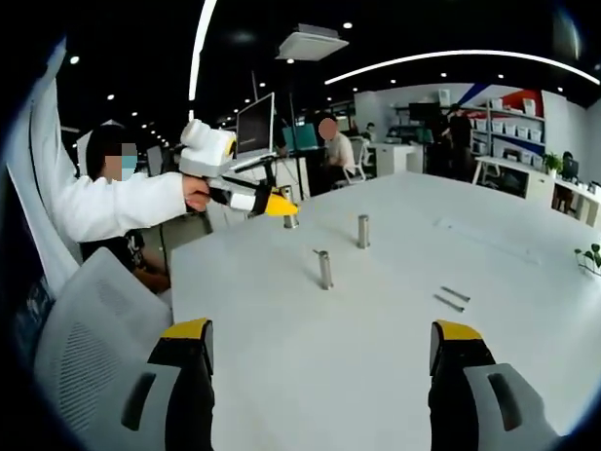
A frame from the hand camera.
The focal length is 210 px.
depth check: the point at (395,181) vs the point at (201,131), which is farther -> The point at (395,181)
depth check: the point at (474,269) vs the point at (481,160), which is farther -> The point at (481,160)
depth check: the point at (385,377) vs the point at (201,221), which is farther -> The point at (201,221)
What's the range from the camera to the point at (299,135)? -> 189.7 centimetres
